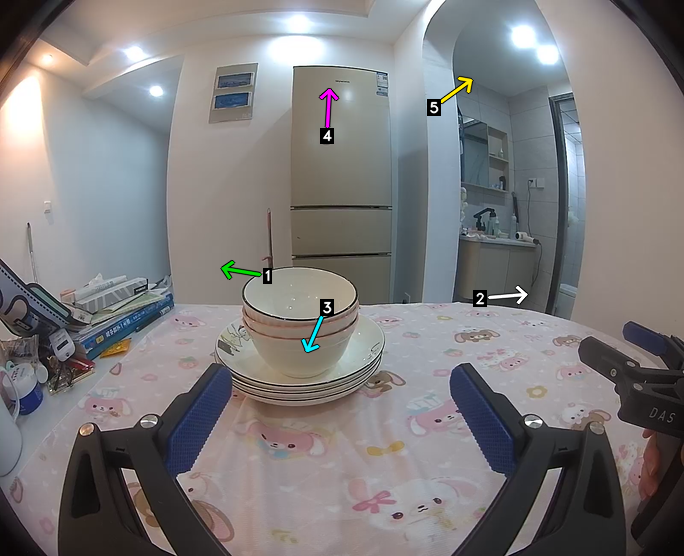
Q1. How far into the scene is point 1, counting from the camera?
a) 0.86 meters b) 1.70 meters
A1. b

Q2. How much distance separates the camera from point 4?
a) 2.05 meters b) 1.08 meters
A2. b

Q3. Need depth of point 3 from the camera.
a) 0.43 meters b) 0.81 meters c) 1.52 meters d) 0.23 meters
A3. d

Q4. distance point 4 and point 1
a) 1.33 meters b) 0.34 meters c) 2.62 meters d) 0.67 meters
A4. a

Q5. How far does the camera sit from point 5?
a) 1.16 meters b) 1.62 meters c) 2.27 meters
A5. b

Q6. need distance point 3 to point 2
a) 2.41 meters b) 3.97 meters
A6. a

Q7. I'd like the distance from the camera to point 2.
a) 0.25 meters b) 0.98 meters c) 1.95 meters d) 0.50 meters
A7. c

